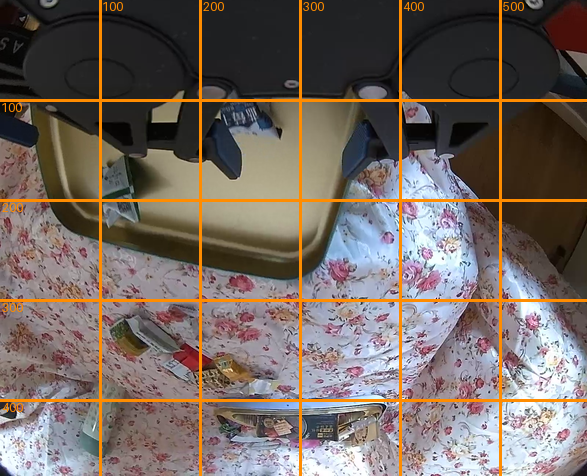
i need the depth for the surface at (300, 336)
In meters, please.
0.318 m
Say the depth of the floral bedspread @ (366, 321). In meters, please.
0.306 m
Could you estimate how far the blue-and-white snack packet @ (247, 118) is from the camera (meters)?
0.179 m
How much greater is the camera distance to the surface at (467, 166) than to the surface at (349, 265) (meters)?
0.564 m
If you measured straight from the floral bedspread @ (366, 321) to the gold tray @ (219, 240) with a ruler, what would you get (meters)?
0.191 m
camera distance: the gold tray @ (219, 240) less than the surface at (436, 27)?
no
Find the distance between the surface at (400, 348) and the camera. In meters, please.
0.335 m
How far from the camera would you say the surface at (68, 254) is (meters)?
0.258 m
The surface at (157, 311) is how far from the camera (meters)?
0.299 m
